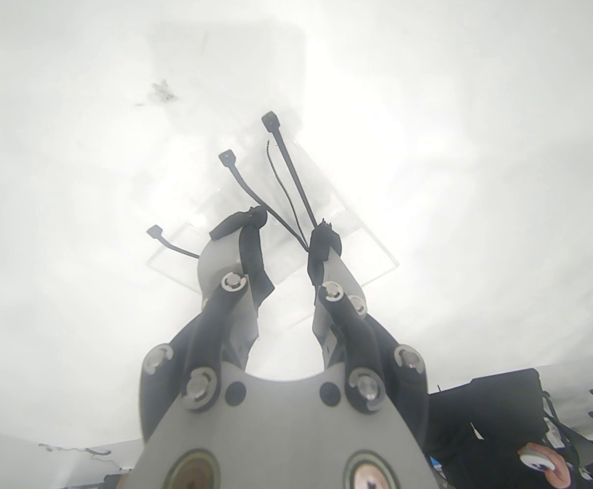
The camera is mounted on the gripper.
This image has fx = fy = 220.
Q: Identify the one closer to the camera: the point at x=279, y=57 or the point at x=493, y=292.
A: The point at x=279, y=57
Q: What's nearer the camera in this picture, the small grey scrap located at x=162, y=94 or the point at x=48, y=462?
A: The small grey scrap located at x=162, y=94
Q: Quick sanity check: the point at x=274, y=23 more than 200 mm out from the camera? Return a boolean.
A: False
